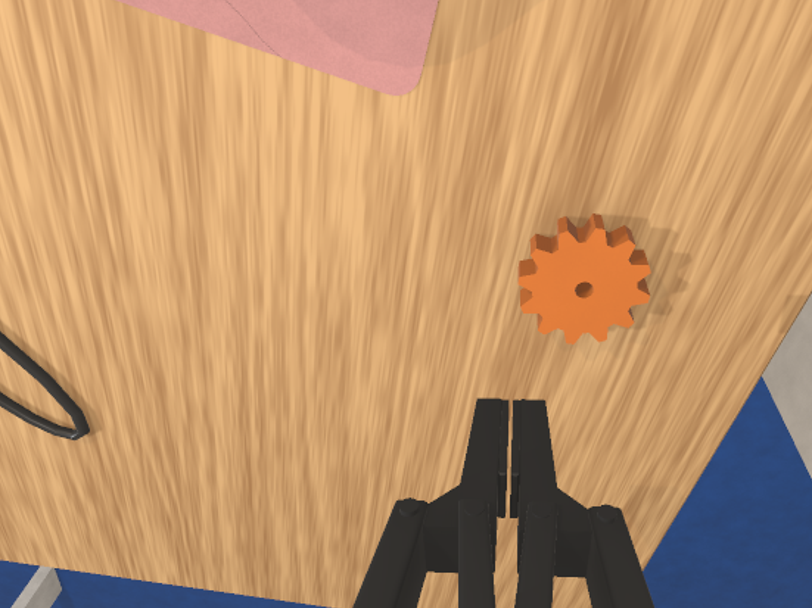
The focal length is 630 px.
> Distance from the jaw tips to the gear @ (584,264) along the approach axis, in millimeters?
68 millimeters
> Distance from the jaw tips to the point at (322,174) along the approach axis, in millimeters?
79 millimeters
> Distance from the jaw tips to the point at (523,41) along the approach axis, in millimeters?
78 millimeters
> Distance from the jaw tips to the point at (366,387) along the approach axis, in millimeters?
84 millimeters
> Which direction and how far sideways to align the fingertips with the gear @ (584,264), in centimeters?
right 2.6 centimeters
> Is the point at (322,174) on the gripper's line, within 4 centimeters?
no
